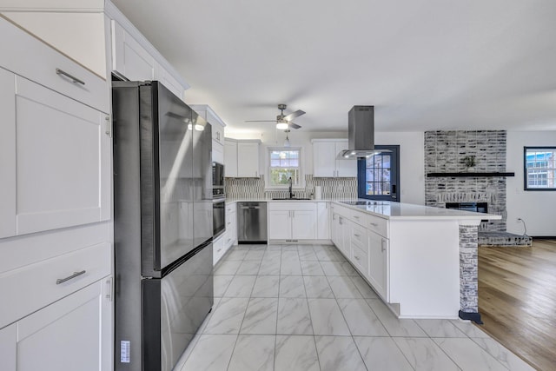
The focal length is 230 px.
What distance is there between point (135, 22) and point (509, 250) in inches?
261

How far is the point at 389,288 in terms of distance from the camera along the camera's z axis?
2146mm

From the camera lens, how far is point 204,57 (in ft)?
7.52

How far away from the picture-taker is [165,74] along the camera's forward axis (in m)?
2.03

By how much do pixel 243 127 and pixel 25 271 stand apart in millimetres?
4547

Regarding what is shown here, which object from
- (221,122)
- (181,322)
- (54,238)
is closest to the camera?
(54,238)

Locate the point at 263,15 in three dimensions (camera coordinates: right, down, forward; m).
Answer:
(-0.11, -1.27, 1.72)

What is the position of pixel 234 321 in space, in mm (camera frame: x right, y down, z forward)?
(-390, 1230, 2096)

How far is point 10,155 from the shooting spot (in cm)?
81

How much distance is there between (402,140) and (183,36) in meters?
5.20

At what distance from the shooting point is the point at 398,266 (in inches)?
84.4

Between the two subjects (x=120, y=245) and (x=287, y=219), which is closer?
(x=120, y=245)

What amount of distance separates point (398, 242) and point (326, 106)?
95.7 inches

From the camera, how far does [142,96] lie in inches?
52.6

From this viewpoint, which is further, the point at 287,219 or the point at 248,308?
the point at 287,219

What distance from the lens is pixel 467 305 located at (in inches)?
82.0

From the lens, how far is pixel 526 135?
215 inches

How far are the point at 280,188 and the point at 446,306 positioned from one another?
3855 millimetres

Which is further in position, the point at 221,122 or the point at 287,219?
the point at 287,219

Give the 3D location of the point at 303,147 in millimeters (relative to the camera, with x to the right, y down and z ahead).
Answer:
(611, -912, 5508)

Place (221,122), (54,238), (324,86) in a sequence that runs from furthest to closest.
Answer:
(221,122) → (324,86) → (54,238)

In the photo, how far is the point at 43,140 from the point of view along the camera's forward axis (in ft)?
3.04

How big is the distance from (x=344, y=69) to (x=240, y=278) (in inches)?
112
